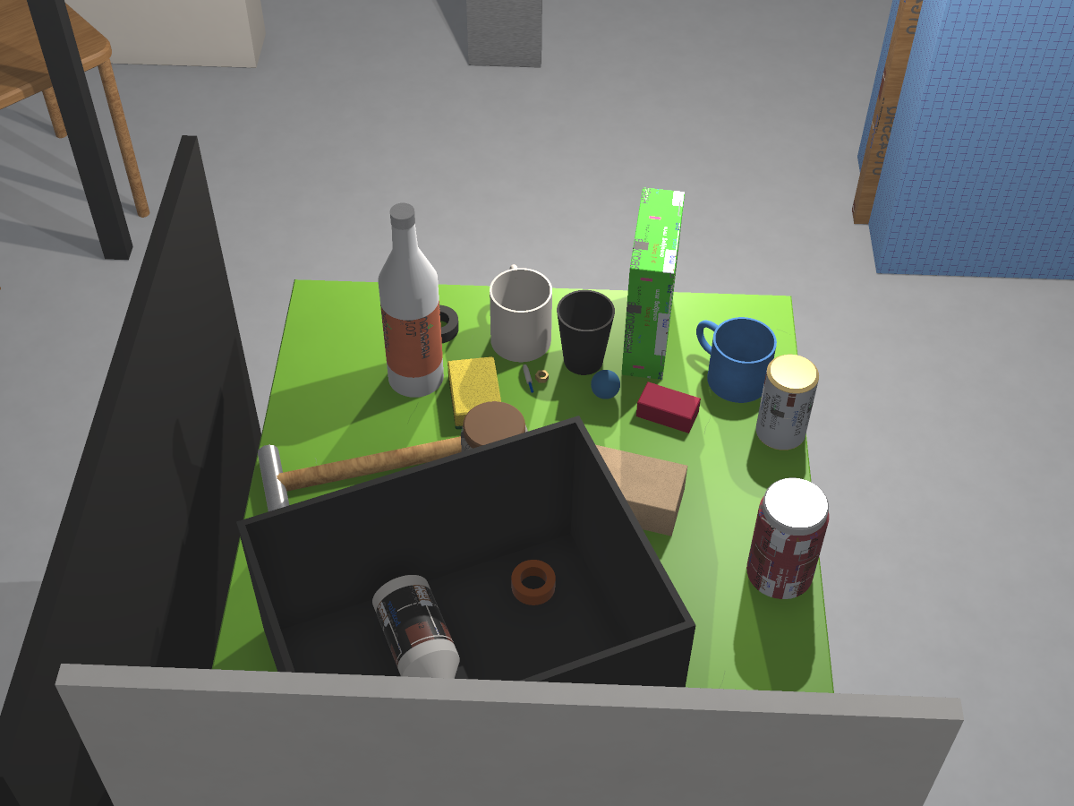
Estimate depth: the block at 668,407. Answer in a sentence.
Looking through the camera, the block at 668,407 is about 1.90 m away.
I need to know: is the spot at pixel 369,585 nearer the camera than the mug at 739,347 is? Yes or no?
yes
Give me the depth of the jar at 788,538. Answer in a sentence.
The jar at 788,538 appears at a camera distance of 1.65 m.
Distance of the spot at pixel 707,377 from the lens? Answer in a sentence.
The image puts the spot at pixel 707,377 at a depth of 1.97 m.
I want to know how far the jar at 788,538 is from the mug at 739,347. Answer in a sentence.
The jar at 788,538 and the mug at 739,347 are 0.41 m apart.
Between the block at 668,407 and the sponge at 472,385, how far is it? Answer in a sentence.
Going straight from the sponge at 472,385 to the block at 668,407 covers 0.26 m.
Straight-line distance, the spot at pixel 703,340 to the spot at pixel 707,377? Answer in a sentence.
The Euclidean distance from the spot at pixel 703,340 to the spot at pixel 707,377 measures 0.05 m.
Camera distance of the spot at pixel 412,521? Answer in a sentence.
The estimated depth of the spot at pixel 412,521 from the camera is 1.65 m.
